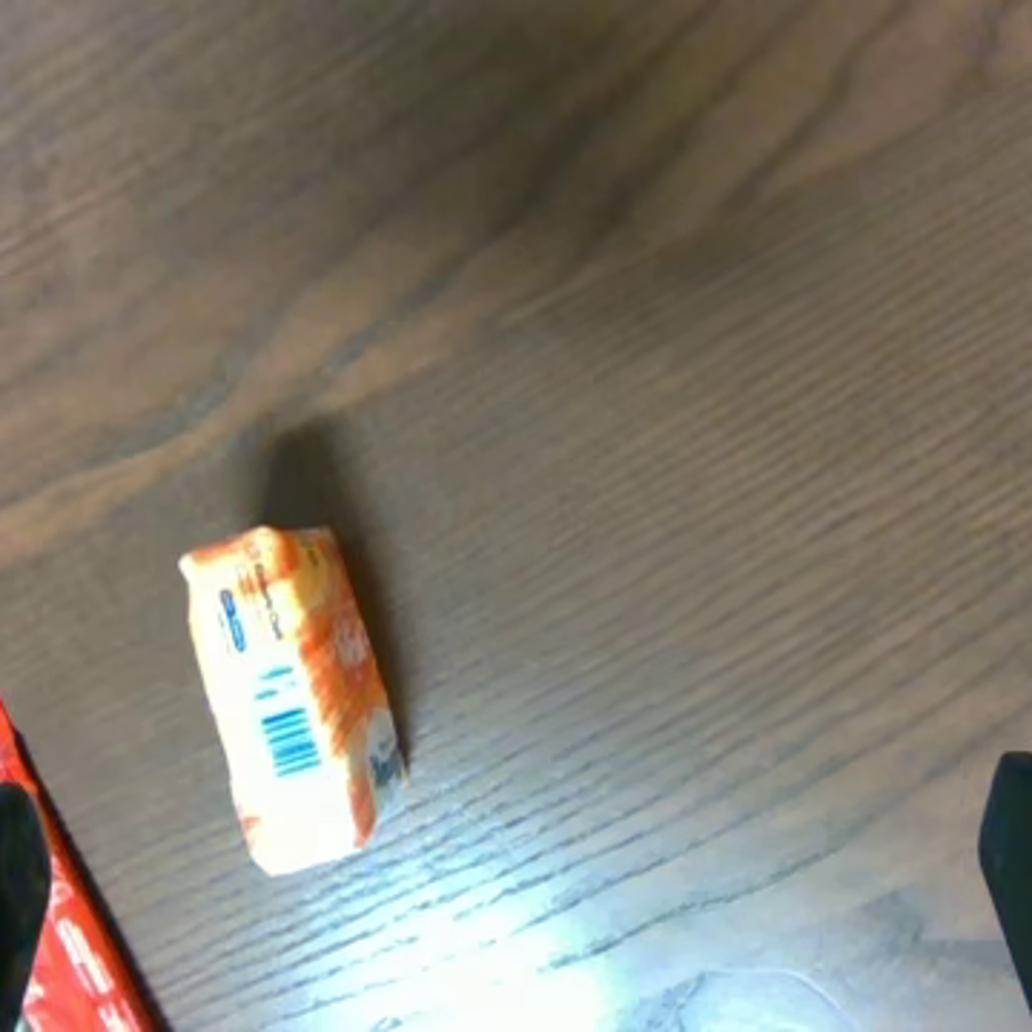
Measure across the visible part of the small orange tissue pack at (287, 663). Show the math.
True size ≈ 7.4 cm
Edge pixels: (253, 530), (338, 854)
Size in the image = sqrt((338 - 253)^2 + (854 - 530)^2) = 335 px
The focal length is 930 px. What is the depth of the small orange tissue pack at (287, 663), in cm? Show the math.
Distance = focal length * true size / size in the image = 930 * 7.4 / 335 = 20.5 cm
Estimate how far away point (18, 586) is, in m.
0.27
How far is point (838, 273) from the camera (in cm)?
24.7
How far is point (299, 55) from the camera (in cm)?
26.1
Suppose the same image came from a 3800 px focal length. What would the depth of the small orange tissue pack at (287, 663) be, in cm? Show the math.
Distance = focal length * true size / size in the image = 3800 * 7.4 / 335 = 83.9 cm
